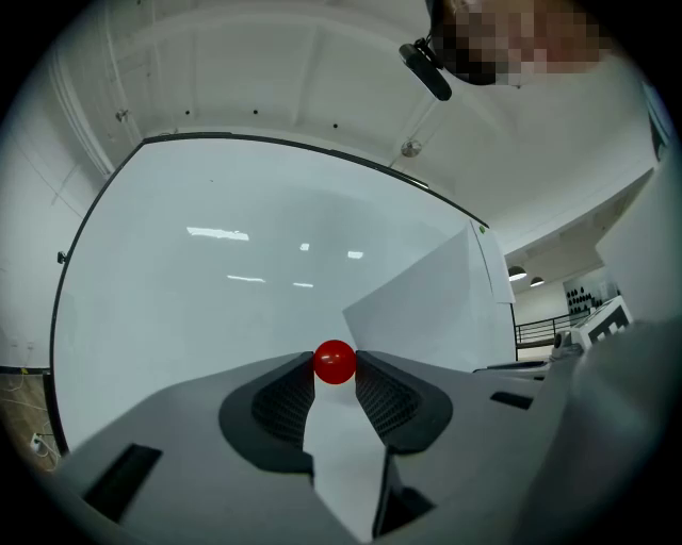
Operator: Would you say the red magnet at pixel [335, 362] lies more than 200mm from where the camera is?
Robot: No
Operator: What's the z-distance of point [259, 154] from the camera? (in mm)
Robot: ~251mm
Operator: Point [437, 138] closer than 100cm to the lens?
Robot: No
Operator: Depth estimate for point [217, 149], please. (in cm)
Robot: ~22.6cm
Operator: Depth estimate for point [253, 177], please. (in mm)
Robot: ~229mm
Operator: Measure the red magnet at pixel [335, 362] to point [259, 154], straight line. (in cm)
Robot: ~36.1cm
